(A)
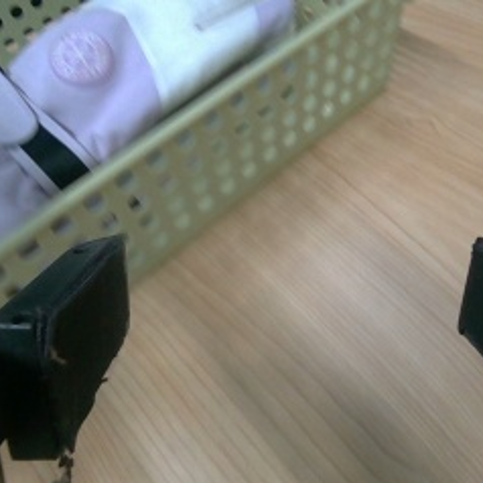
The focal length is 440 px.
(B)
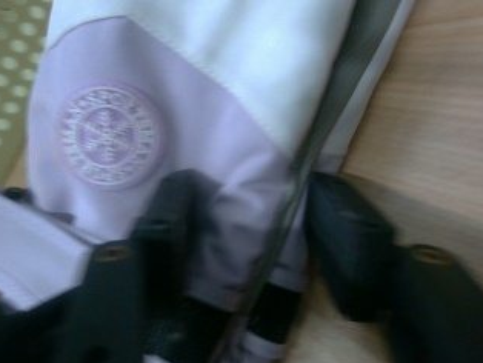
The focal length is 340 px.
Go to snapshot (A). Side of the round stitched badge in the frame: left.
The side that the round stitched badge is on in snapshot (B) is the left.
